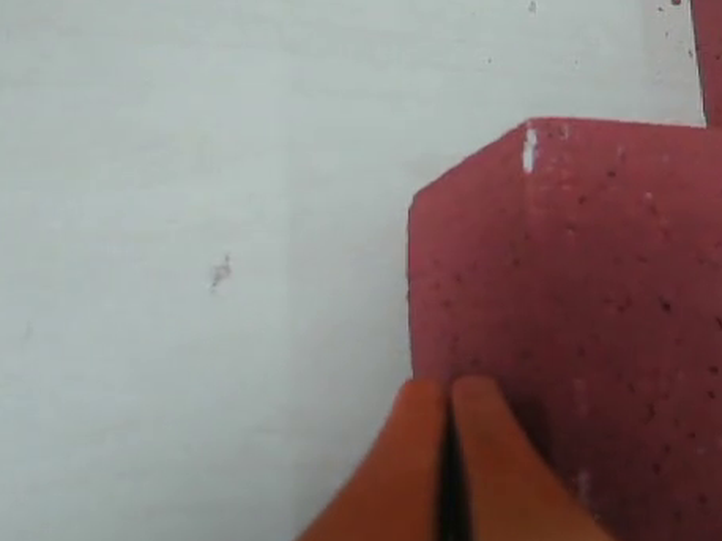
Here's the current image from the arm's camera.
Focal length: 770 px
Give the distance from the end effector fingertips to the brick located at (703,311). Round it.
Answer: 5 cm
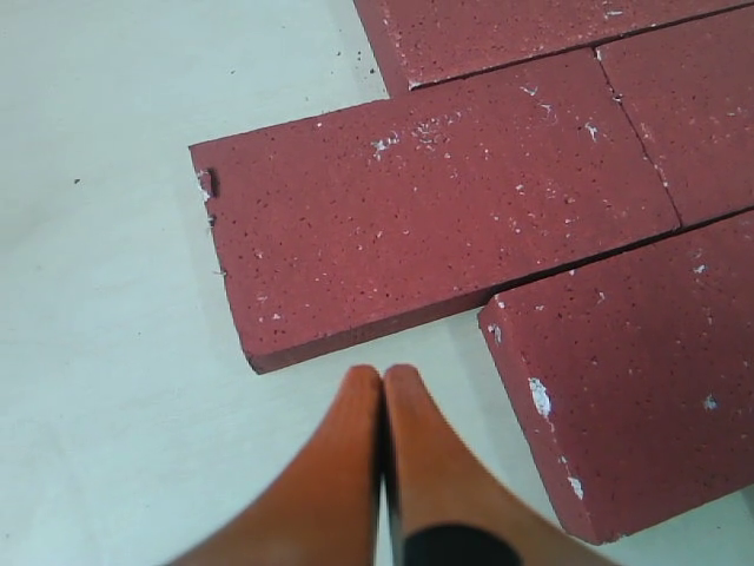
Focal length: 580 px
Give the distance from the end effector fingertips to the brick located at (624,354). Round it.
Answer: 20 cm
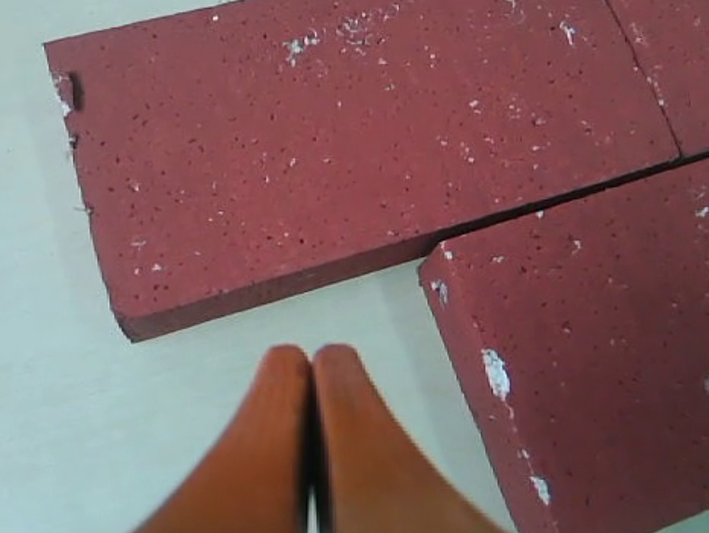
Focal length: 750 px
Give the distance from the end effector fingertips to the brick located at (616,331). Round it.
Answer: 20 cm
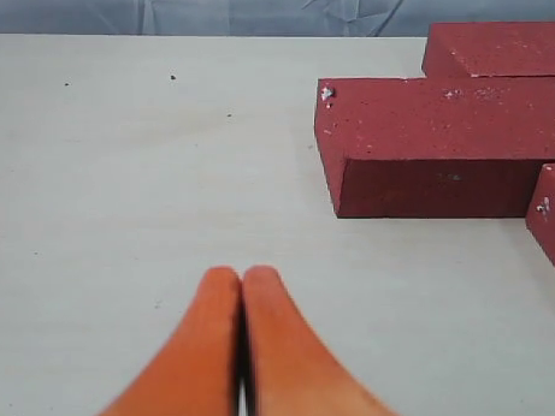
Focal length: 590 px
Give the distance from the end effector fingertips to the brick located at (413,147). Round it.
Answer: 30 cm
